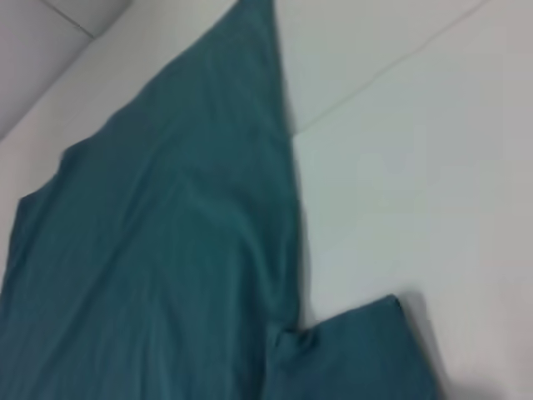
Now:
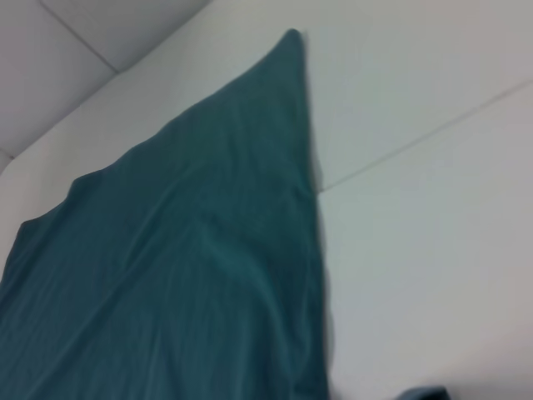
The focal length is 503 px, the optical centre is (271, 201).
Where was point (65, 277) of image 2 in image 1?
[65, 245]
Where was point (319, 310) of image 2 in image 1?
[298, 246]
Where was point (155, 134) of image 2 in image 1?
[135, 97]
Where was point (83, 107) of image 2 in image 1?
[64, 77]
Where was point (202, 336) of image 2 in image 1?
[195, 283]
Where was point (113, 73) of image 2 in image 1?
[89, 39]
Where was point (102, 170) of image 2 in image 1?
[88, 138]
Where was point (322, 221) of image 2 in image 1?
[297, 162]
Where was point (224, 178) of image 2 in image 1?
[203, 132]
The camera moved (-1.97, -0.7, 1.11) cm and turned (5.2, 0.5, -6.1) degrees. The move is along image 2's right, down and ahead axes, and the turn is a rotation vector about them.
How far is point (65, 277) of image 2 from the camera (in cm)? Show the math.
In image 1: (65, 245)
Lens distortion: small
Corrected for the turn = (65, 245) rotated by (-5.2, -0.5, 6.1) degrees = (52, 269)
Shift in x = 52 - 65 = -13 px
Pixels from centre = 52 - 271 = -219 px
Depth = (focal length * move right - pixels from centre * move ahead) / shift = (503 * (-1.97) - (-219) * 1.11) / (-13) = (-990.91 - (-243.09)) / (-13) = -747.82 / (-13) = 57.5 cm
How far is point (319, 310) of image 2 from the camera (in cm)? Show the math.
In image 1: (298, 246)
Lens distortion: small
Corrected for the turn = (298, 246) rotated by (-5.2, -0.5, 6.1) degrees = (286, 295)
Shift in x = 286 - 319 = -33 px
Pixels from centre = 286 - 271 = 15 px
Depth = (focal length * move right - pixels from centre * move ahead) / shift = (503 * (-1.97) - 15 * 1.11) / (-33) = (-990.91 - 16.65) / (-33) = -1007.56 / (-33) = 30.5 cm
